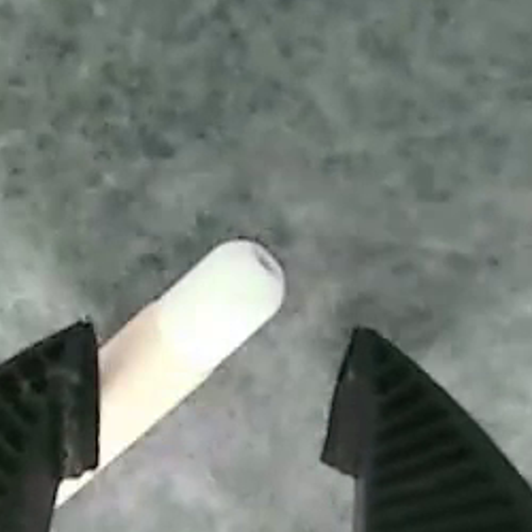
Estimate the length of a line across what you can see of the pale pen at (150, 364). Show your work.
Real size ≈ 1.2 cm
Opposite edges: (120, 330), (183, 400)
Size in the image = √((183 − 120)² + (400 − 330)²) = 94 px
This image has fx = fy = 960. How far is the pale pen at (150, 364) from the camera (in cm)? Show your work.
Distance from the camera = focal length × real size / size in the image = 960 × 1.2 / 94 = 12.3 cm
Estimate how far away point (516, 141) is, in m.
0.114
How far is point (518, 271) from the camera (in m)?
0.118
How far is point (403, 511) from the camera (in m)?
0.095
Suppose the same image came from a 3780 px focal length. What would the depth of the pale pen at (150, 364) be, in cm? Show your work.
Distance from the camera = focal length × real size / size in the image = 3780 × 1.2 / 94 = 48.3 cm
